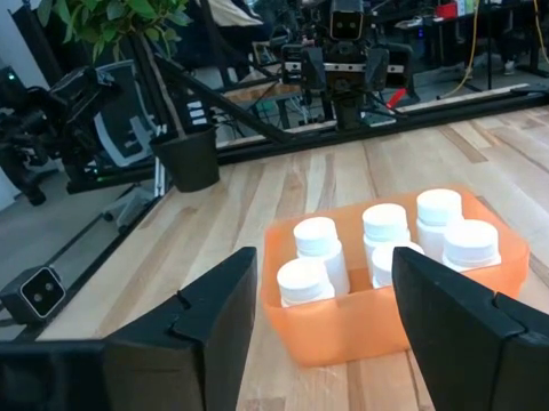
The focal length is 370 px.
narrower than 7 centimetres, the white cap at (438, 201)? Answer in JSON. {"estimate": true}
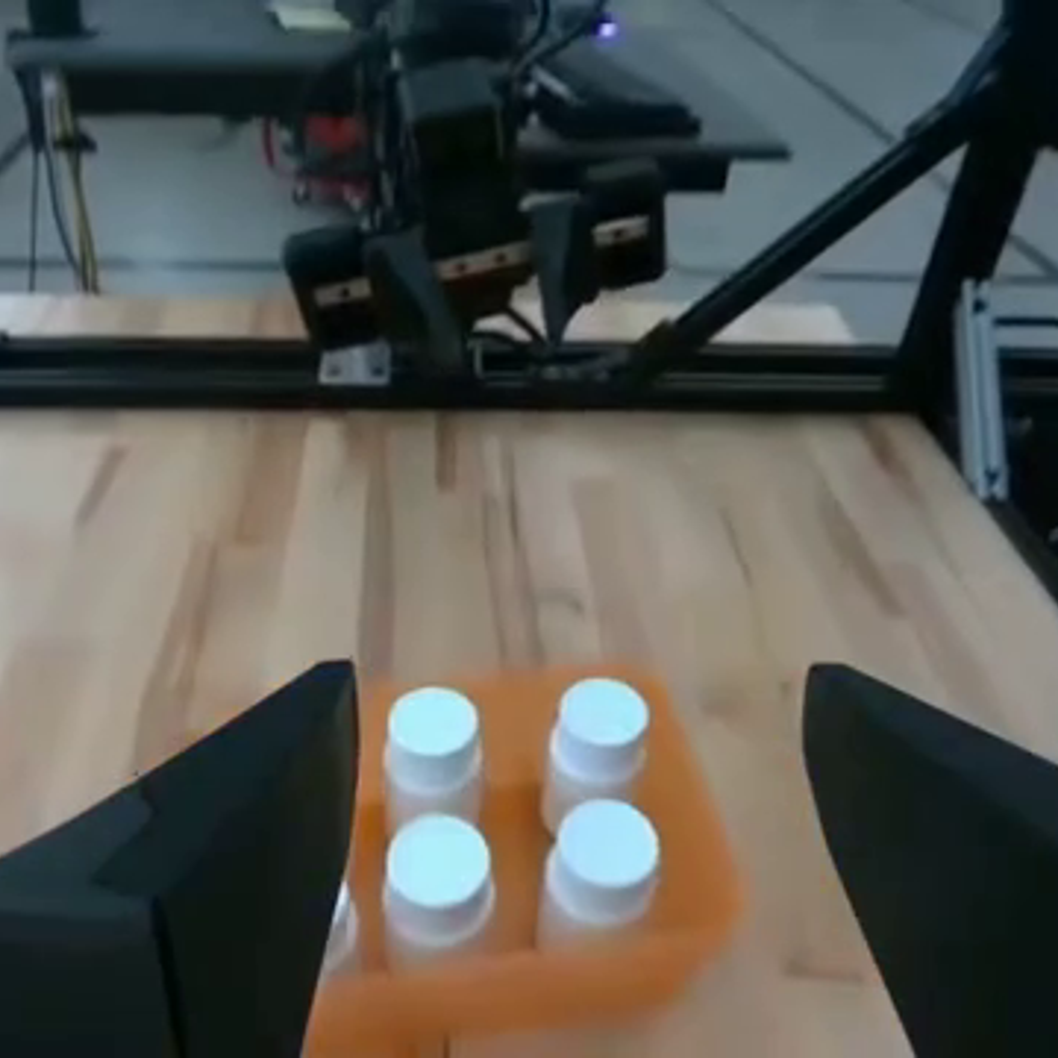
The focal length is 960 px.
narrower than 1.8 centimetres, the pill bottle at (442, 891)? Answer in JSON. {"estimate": false}
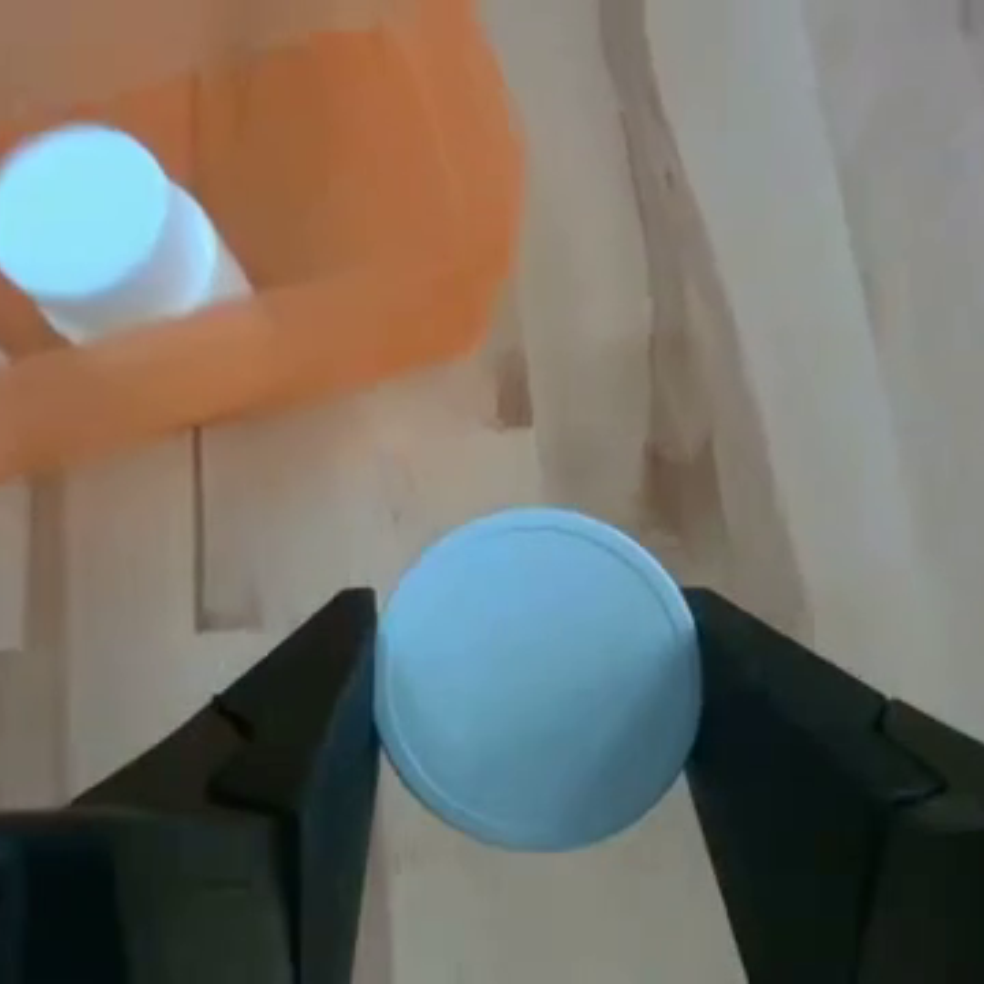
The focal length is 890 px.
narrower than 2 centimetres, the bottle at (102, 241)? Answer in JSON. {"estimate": false}
